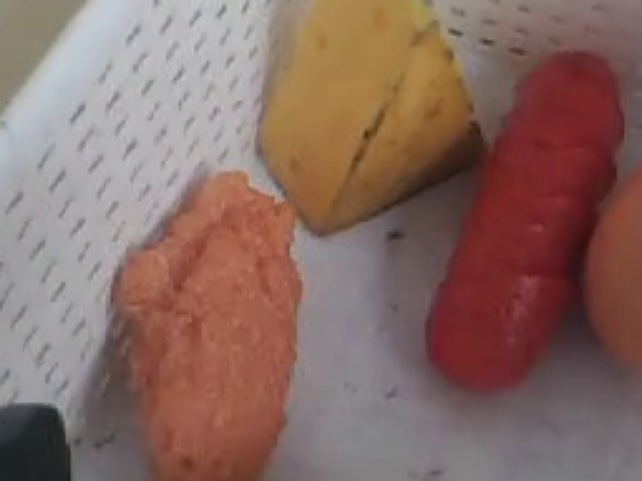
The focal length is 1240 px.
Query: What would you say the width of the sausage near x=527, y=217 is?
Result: 26mm.
